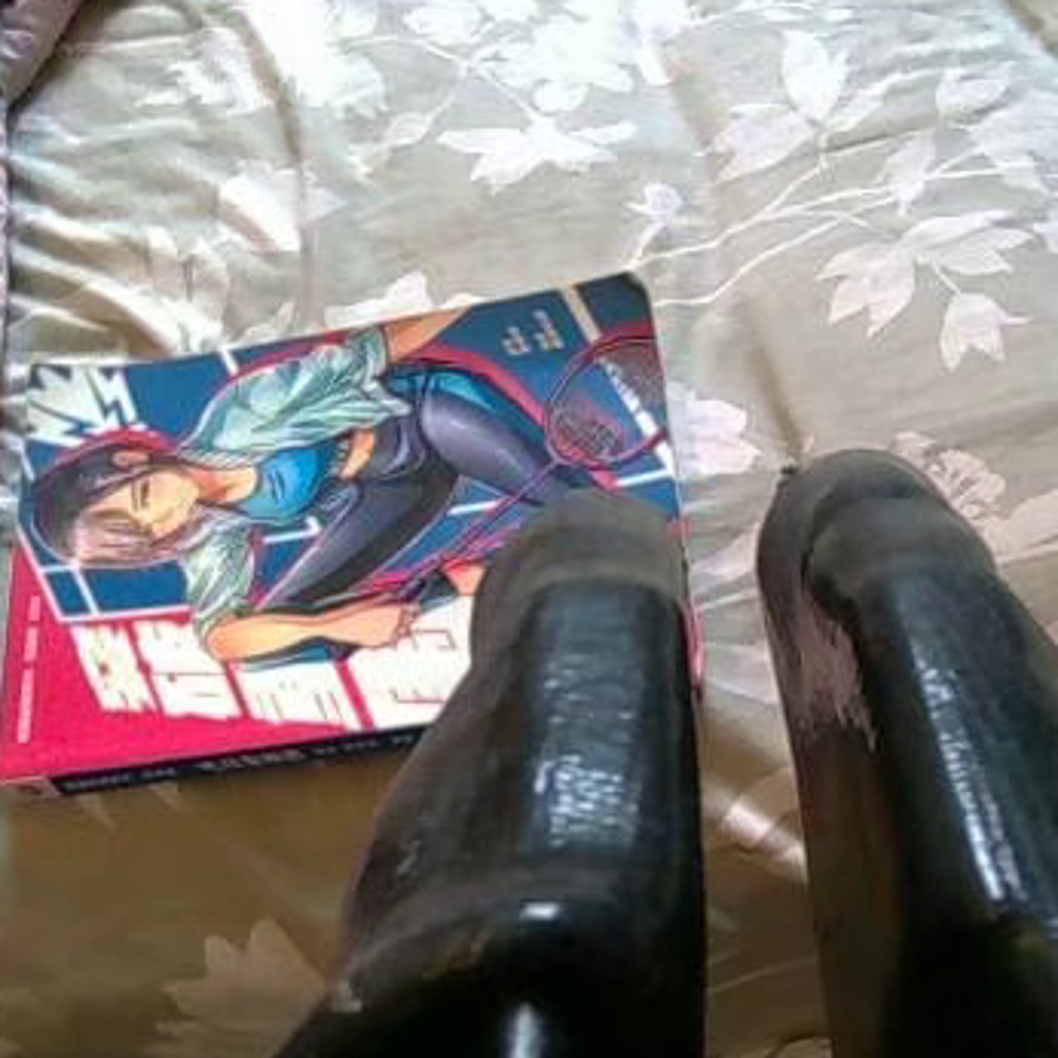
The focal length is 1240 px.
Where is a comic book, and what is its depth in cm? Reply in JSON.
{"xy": [264, 527], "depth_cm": 37.4}
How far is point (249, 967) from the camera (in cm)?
36.1
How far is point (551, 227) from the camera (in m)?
0.436
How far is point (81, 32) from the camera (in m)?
0.490
